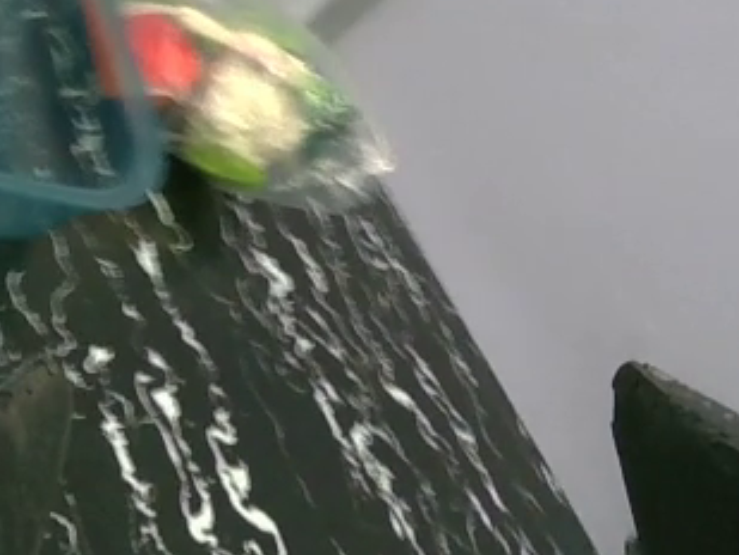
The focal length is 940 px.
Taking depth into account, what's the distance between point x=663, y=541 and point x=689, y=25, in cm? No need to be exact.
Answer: 81 centimetres
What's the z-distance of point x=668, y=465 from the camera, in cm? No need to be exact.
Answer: 12 centimetres
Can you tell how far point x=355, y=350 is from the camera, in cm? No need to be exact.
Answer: 73 centimetres
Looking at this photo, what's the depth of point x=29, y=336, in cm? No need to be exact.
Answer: 49 centimetres
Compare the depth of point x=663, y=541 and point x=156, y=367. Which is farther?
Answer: point x=156, y=367
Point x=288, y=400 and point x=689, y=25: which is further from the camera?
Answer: point x=689, y=25
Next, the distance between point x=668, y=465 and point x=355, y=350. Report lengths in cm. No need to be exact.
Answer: 61 centimetres
